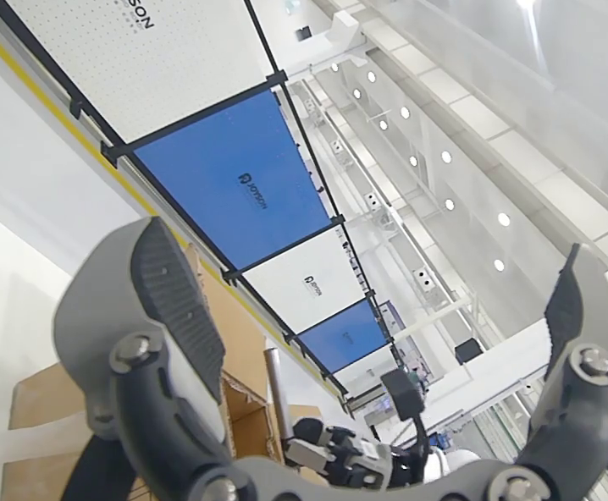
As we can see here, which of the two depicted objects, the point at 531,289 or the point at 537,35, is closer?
the point at 537,35

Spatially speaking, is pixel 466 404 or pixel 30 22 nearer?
pixel 30 22

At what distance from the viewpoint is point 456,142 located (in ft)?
20.255

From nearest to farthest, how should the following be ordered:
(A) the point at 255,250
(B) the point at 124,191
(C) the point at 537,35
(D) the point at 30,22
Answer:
(D) the point at 30,22 < (B) the point at 124,191 < (A) the point at 255,250 < (C) the point at 537,35

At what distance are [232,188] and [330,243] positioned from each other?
39.24 inches

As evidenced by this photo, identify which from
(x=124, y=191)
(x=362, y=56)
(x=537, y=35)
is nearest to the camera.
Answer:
(x=124, y=191)

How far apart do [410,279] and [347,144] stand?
274.7 cm

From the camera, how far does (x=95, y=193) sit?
7.197ft

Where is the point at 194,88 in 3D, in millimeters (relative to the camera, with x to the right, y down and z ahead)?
(-633, -940, 2398)

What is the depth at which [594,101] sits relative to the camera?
4030mm

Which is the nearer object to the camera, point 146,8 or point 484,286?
point 146,8

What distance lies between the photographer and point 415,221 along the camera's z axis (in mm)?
7105

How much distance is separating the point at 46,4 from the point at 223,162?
1179 mm

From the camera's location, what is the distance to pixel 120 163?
8.370 feet

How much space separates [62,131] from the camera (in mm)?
2159

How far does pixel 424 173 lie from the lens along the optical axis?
284.20 inches

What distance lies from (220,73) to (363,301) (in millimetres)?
2557

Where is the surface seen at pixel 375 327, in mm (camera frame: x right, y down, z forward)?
(789, 853, 4437)

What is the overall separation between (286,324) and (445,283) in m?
3.583

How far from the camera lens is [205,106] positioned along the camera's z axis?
8.145 feet

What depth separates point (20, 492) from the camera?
39.8 cm

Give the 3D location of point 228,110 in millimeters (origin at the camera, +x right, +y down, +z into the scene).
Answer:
(-462, -860, 2526)

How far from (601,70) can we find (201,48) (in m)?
4.063
